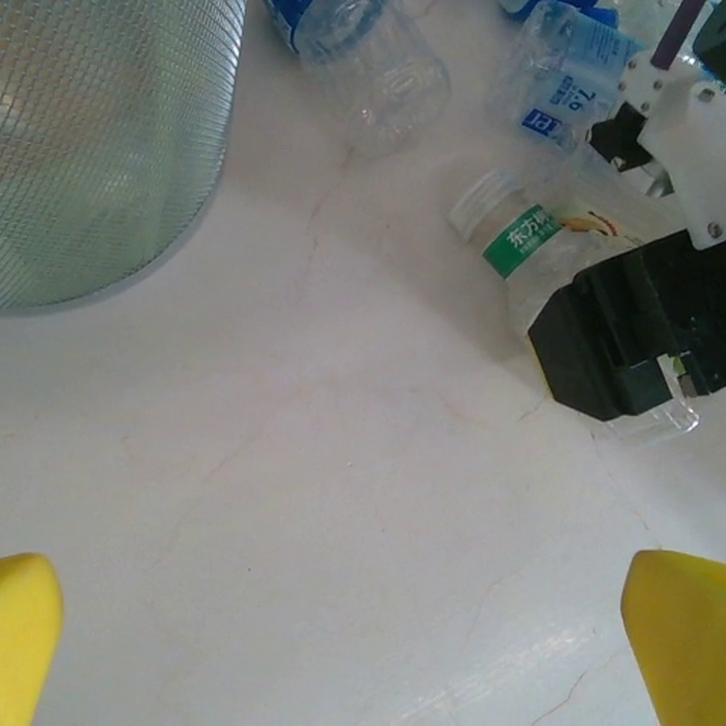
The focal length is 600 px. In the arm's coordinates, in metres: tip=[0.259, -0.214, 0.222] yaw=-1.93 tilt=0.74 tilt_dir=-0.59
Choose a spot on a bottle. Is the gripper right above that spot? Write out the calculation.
Bottle: pixel (365, 52)
Going straight down, the gripper lands at: (253, 543)
Error right in the picture ≈ 0.052 m
Error up in the picture ≈ 0.257 m
Picture right, in the arm's axes = (cos(yaw), sin(yaw)) = (cos(-1.93), sin(-1.93)) = (-0.352, -0.936)
Picture up, in the arm's axes = (-sin(yaw), cos(yaw)) = (0.936, -0.352)
Move = error right × picture right + error up × picture up = 0.052 × (-0.352, -0.936) + 0.257 × (0.936, -0.352) = (0.222, -0.139) m
New position = tip + move = (0.259, -0.214) + (0.222, -0.139) = (0.481, -0.353) m
Distance to move = √(0.222² + (-0.139)²) = 0.262 m
Lined up (within 0.02 m)? 0.262 ≥ 0.02, so no
